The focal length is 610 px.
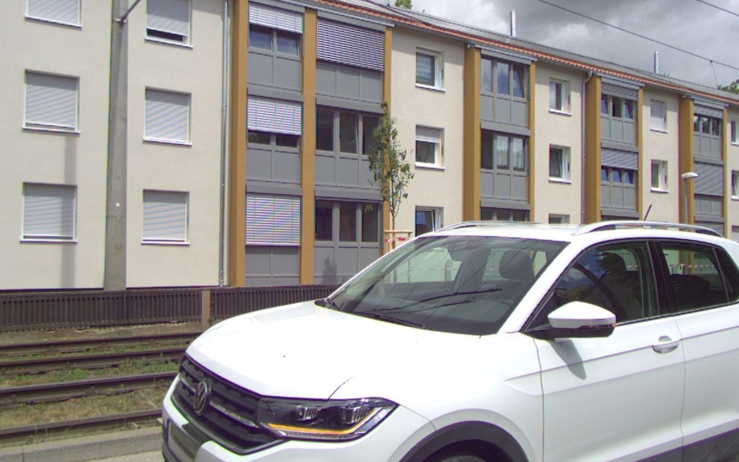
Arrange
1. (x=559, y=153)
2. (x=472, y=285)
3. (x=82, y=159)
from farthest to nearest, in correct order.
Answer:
(x=559, y=153), (x=82, y=159), (x=472, y=285)

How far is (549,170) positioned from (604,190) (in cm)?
255

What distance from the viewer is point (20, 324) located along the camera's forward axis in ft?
30.0

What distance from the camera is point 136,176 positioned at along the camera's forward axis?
1561 centimetres

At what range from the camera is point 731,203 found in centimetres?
3317

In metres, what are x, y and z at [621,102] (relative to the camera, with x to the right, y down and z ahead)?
(10.71, -5.32, 27.72)

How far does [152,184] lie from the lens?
15.9 metres

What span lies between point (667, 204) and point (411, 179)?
49.4 ft

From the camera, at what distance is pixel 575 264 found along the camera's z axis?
3.42 metres

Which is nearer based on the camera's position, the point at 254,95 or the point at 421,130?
the point at 254,95

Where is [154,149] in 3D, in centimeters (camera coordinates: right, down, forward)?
(-578, -211, 1590)

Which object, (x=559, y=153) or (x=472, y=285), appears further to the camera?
(x=559, y=153)

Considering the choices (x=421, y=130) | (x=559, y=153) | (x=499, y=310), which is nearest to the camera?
(x=499, y=310)

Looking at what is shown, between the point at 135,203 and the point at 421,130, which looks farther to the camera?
the point at 421,130

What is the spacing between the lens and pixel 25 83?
46.7 ft

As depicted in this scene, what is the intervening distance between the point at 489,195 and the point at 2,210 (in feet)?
51.6

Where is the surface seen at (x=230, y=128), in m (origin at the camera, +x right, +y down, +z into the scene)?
(-3.92, -2.78, 16.89)

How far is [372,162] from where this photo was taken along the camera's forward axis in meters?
16.9

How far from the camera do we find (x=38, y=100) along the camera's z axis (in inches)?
566

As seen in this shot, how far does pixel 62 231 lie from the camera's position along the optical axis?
1469 centimetres

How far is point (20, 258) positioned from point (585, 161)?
21.3 metres

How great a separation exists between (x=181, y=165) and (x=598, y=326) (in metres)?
15.1

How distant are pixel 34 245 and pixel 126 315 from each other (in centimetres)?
573
